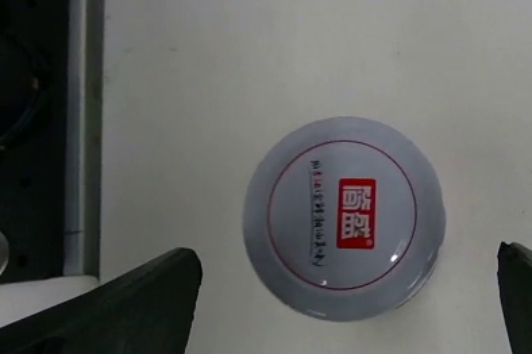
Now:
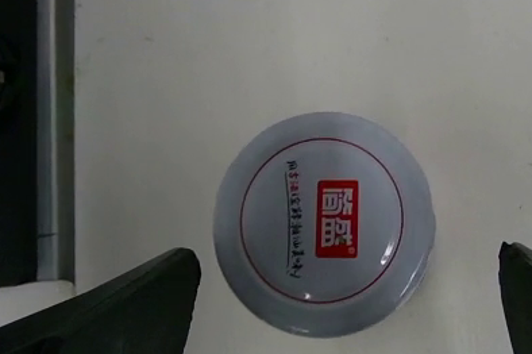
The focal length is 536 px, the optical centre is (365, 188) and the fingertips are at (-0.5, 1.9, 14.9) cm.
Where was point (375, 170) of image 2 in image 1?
[392, 170]
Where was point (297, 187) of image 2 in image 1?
[320, 184]
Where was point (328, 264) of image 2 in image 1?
[348, 254]
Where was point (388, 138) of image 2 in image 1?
[403, 141]
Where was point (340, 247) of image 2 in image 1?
[359, 239]
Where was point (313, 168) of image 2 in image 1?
[335, 167]
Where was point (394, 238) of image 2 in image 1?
[408, 233]
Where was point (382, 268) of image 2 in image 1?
[397, 259]
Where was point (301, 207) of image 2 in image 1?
[324, 202]
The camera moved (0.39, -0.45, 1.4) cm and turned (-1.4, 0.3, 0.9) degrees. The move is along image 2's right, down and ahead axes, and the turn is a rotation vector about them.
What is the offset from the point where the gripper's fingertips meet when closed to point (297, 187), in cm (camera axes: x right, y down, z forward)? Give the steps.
Match in image 1: (320, 184)
Lens distortion: small
Without the rotation = (320, 184) rotated by (1.4, -0.3, -0.9) degrees = (317, 172)
Disparity in x = 317 − 297 = 20 px
Pixels from centre = 317 − 365 = -48 px
Depth = (focal length × move right − pixels from centre × move ahead) ÷ disparity = (536 × 0.39 − (-48) × 1.4) ÷ 20 = (209.04 − (-67.2)) ÷ 20 = 276.24 ÷ 20 = 13.8 cm
Right of the camera = (x − centre x) × depth ÷ focal length = (297 − 365) × 13.8 ÷ 536 = -1.8 cm
Down from the camera = (y − centre y) × depth ÷ focal length = (187 − 188) × 13.8 ÷ 536 = 0.0 cm
Offset = (right, down, depth) − fingertips = (-1.8, 0.0, 13.8) − (-0.5, 1.9, 14.9) = (-1.3, -1.9, -1.1) cm
Between the fingers? no
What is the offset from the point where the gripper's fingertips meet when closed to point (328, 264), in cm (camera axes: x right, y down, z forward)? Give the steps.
Match in image 1: (348, 254)
Lens distortion: small
Without the rotation = (348, 254) rotated by (1.4, -0.3, -0.9) degrees = (346, 241)
Disparity in y = 241 − 264 = -23 px
Pixels from centre = 241 − 188 = 53 px
Depth = (focal length × move down − pixels from centre × move ahead) ÷ disparity = (536 × (-0.45) − 53 × 1.4) ÷ (-23) = (-241.2 − 74.2) ÷ (-23) = -315.4 ÷ (-23) = 13.7 cm
Right of the camera = (x − centre x) × depth ÷ focal length = (328 − 365) × 13.7 ÷ 536 = -0.9 cm
Down from the camera = (y − centre y) × depth ÷ focal length = (264 − 188) × 13.7 ÷ 536 = 1.9 cm
Offset = (right, down, depth) − fingertips = (-0.9, 1.9, 13.7) − (-0.5, 1.9, 14.9) = (-0.4, 0.0, -1.2) cm
Between the fingers? yes
